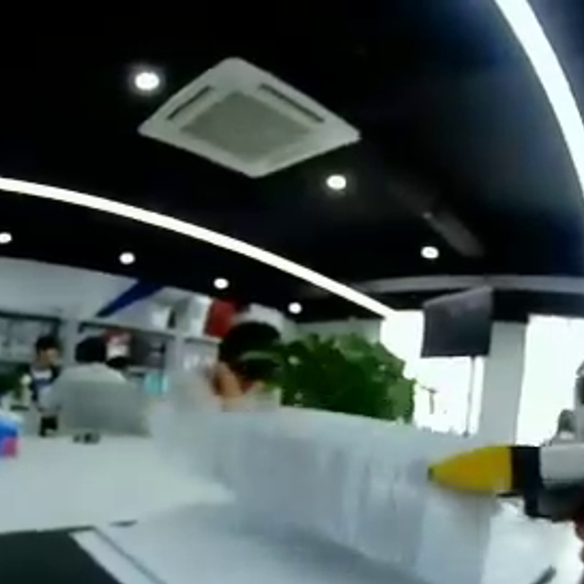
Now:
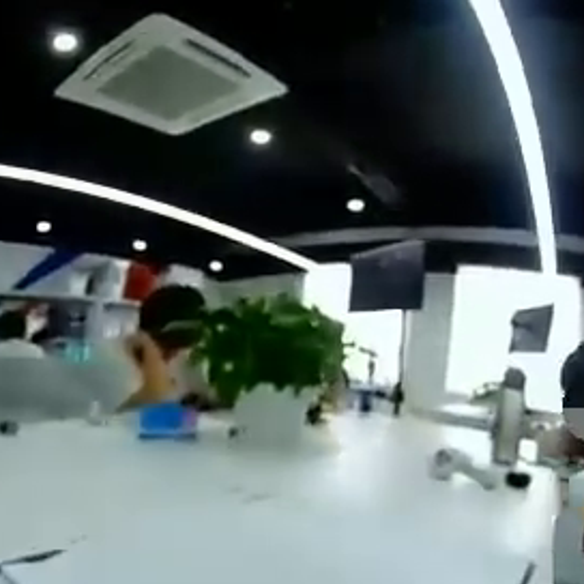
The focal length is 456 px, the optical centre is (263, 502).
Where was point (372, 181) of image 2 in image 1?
[445, 229]
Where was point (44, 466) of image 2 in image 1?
[126, 470]
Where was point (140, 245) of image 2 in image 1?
[221, 283]
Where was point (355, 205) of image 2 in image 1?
[429, 252]
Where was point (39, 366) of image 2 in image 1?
[119, 389]
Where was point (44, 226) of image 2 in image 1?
[127, 258]
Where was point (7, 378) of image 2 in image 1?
[87, 399]
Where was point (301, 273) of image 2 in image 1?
[377, 319]
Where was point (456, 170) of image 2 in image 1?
[525, 218]
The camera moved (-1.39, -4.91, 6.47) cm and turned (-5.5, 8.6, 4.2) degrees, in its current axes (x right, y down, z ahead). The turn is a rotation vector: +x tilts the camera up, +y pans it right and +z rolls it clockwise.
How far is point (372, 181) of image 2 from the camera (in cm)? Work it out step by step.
Same point in image 1: (445, 229)
Lens distortion: too large to triangulate
Estimated depth ≈ 350.9 cm
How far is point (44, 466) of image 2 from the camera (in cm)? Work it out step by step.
Same point in image 1: (126, 470)
Lens distortion: too large to triangulate
Estimated depth ≈ 63.4 cm
